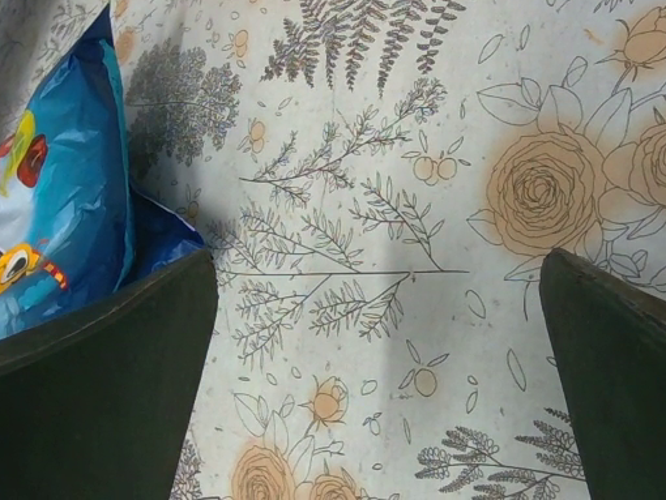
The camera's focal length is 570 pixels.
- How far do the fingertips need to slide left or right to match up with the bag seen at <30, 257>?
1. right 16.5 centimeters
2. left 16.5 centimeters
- 2
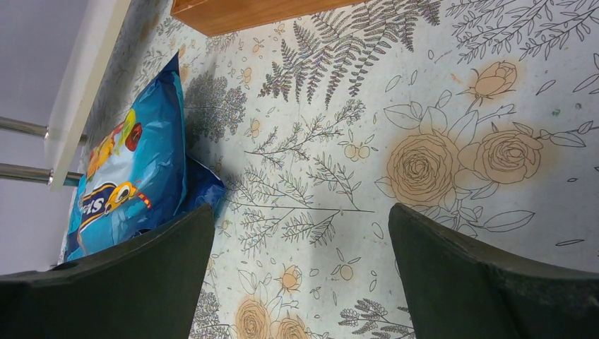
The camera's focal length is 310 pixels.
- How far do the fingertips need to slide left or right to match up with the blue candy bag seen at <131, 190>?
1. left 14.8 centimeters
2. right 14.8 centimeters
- 1
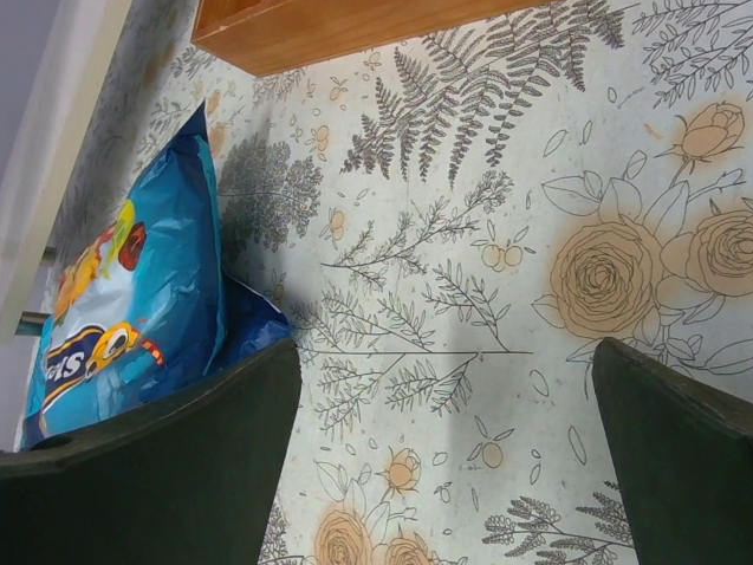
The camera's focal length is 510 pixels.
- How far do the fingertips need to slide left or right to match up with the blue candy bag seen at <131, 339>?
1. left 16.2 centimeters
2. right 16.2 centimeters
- 1
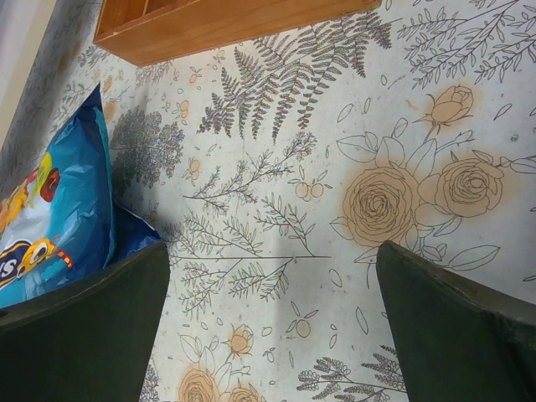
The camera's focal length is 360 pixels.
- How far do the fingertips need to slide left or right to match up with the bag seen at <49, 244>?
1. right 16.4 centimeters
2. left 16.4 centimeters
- 2
